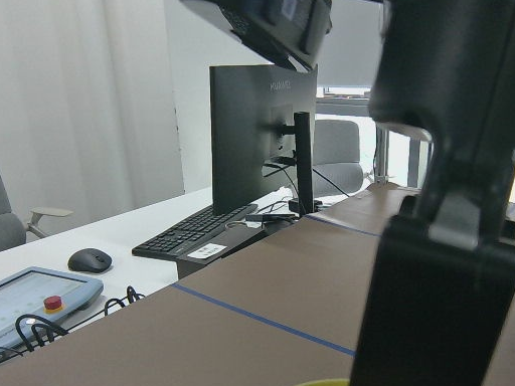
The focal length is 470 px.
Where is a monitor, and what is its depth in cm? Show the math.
Location: (254, 100)
Endpoints: (262, 64), (266, 194)
Apparent span = √((266 − 262)² + (194 − 64)²) = 130 px
Actual span ≈ 31.6 cm
Distance = focal length × actual span ÷ apparent span = 470 × 31.6 ÷ 130 = 114.2 cm
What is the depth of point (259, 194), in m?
1.18
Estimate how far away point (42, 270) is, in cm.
101.9
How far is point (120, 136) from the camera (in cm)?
246.2
